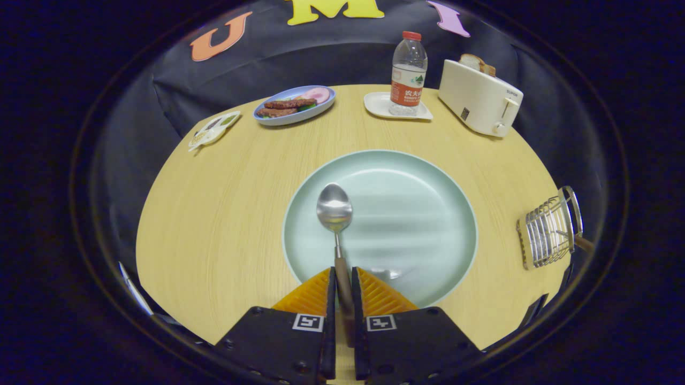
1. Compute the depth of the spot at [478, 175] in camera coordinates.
0.231 metres
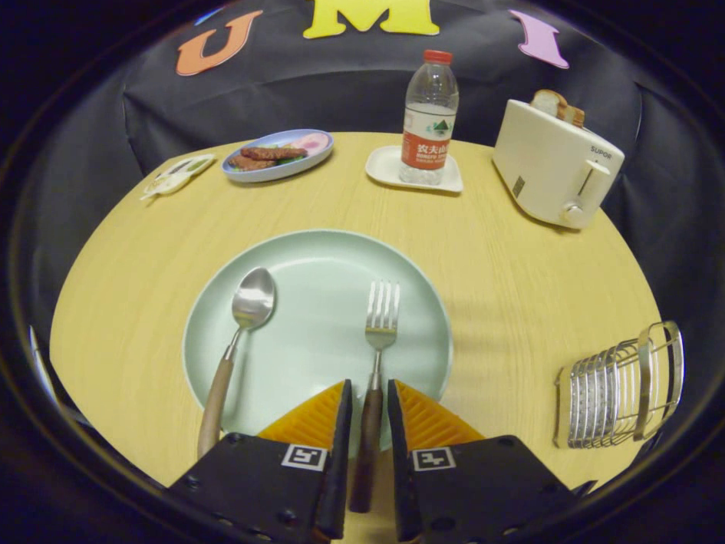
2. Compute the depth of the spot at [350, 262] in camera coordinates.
0.218 metres
